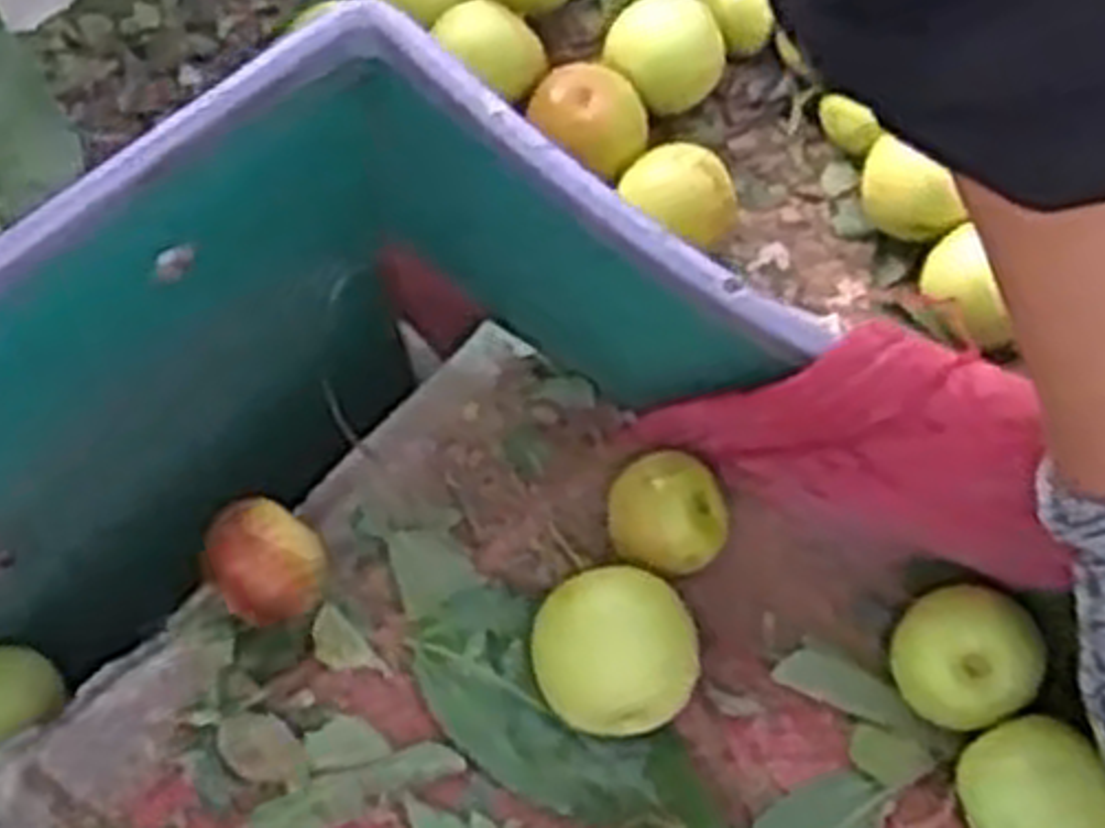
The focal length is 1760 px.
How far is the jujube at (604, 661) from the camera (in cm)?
42.2
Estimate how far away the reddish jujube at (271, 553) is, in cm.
44.3
